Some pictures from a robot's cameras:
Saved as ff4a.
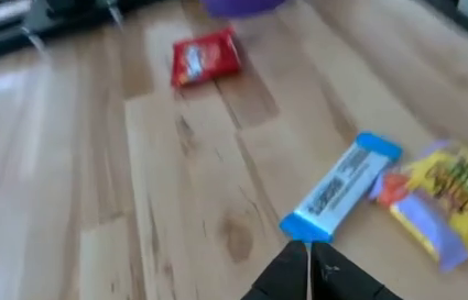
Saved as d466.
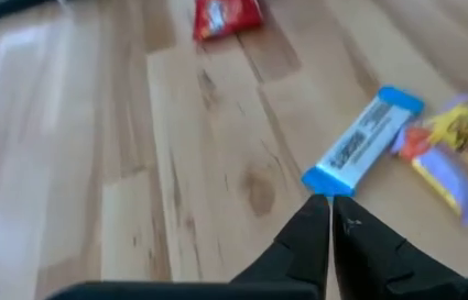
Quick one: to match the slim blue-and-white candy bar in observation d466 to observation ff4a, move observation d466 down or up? Down.
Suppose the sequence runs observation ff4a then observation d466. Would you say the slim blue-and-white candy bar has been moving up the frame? Yes.
